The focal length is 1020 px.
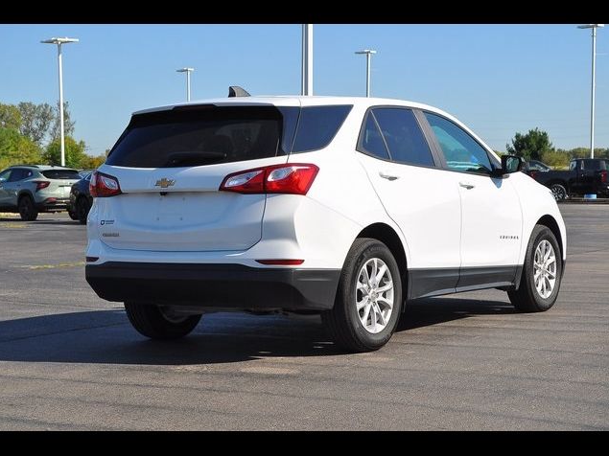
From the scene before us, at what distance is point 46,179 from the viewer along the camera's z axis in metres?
30.7

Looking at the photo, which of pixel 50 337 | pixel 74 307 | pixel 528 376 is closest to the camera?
pixel 528 376

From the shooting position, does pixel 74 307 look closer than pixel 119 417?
No

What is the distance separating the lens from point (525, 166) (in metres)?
8.99

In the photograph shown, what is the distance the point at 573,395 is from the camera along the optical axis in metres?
5.68

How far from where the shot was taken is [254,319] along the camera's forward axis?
902 cm

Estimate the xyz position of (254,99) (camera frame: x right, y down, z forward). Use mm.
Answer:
(-345, -893, 7090)

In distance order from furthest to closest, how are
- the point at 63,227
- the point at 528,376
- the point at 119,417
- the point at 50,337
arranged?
1. the point at 63,227
2. the point at 50,337
3. the point at 528,376
4. the point at 119,417

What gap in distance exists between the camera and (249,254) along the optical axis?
6.55m

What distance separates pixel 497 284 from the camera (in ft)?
28.5

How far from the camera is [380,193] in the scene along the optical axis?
23.6 feet

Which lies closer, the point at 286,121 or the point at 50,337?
the point at 286,121

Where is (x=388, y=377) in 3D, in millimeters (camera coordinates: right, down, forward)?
(513, 913, 6230)

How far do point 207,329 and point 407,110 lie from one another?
8.07 feet

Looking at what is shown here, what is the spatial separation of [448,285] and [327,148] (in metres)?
1.78

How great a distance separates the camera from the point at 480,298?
1042cm

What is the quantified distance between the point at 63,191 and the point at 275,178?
2503 centimetres

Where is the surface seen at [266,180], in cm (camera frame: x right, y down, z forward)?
(-25, -30, 657)

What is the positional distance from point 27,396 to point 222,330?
2.79 meters

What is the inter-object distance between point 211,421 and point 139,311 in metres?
2.75

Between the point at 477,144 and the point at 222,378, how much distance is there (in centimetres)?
355

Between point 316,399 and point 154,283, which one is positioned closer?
point 316,399

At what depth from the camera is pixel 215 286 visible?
6606 millimetres
